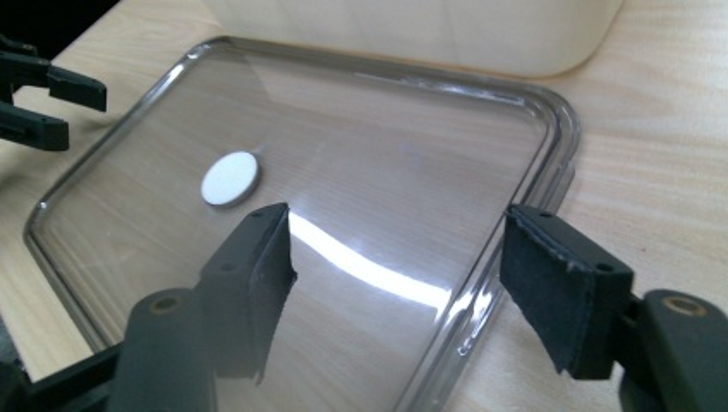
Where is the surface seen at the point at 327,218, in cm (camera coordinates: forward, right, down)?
(17.3, -1.7, 0.6)

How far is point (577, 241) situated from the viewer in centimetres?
7.7

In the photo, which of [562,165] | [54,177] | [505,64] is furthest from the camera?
[54,177]

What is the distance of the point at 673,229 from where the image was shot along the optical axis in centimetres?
12.1

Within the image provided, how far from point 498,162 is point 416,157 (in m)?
0.037

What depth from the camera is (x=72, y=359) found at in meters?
0.181

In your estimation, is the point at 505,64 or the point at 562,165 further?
the point at 505,64

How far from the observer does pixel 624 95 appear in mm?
154

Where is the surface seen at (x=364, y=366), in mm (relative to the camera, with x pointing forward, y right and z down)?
(131, 1, 57)

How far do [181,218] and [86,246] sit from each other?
7.3cm

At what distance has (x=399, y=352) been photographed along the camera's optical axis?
0.425ft

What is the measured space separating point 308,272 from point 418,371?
0.204 ft

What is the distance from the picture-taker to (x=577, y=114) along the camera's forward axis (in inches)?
6.15

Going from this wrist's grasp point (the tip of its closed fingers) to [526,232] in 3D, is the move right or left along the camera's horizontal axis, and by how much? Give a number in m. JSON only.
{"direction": "right", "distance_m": 0.029}

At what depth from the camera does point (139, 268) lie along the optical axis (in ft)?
0.660

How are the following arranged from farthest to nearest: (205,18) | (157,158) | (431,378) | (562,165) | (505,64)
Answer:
(205,18)
(157,158)
(505,64)
(562,165)
(431,378)

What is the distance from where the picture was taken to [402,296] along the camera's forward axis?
0.140 metres

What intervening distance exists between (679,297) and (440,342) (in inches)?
2.95

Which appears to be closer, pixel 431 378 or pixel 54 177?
pixel 431 378

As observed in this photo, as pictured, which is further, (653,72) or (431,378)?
(653,72)

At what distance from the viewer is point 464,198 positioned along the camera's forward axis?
15.4 cm

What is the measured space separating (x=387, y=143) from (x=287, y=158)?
0.187ft

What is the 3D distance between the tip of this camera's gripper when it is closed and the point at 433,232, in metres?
0.043

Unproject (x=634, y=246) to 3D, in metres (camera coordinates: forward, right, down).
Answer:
(0.122, 0.089, 0.013)

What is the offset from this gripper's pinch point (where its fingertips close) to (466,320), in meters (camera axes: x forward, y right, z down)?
(0.015, 0.026, 0.033)

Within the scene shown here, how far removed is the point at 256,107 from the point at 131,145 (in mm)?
111

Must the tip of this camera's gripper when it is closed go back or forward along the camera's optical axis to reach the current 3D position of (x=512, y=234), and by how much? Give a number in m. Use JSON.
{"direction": "back", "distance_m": 0.020}
